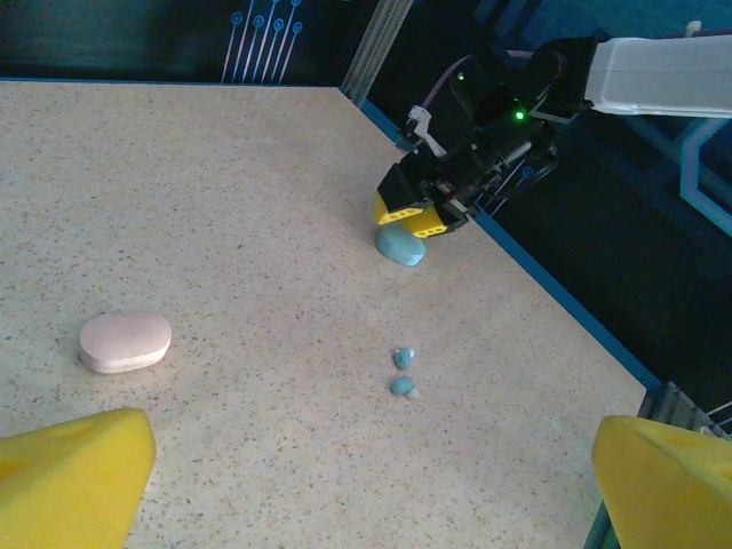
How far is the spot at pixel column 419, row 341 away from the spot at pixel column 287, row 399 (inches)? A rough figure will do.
Close to 7 in.
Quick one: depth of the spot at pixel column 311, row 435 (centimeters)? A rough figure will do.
I'd say 35 cm.
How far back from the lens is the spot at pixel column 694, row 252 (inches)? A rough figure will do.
About 23 in.
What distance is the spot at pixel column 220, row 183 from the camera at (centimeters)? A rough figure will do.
Close to 50 cm.
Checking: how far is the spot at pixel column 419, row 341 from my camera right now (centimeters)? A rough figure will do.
I'd say 48 cm.
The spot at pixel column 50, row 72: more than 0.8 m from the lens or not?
no
